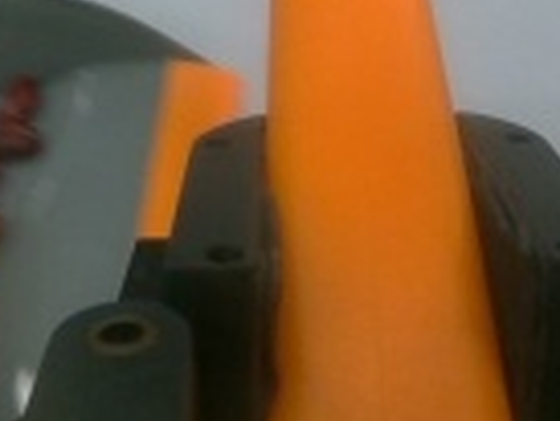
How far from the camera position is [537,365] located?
0.079 meters

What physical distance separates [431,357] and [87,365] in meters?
0.032

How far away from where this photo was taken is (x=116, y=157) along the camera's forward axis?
7.48 inches

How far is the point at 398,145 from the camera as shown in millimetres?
102

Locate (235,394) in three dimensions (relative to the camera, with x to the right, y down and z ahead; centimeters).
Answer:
(-0.4, 1.6, 8.1)

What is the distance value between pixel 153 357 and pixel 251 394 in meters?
0.014

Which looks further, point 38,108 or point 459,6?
point 459,6

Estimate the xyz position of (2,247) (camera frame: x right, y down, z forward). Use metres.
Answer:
(-0.055, 0.007, 0.176)

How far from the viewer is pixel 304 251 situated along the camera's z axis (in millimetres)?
92

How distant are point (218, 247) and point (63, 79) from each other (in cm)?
13.7

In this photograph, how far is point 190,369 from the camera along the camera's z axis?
0.068m

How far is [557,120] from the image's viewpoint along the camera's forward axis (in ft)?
0.638

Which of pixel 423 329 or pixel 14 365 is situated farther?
pixel 14 365

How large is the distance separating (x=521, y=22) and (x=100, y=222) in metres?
0.113

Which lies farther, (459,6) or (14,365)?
(459,6)

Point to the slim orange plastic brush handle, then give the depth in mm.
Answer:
[357,59], 117 mm

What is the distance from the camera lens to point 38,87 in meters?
0.204

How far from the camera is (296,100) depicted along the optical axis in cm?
11.4
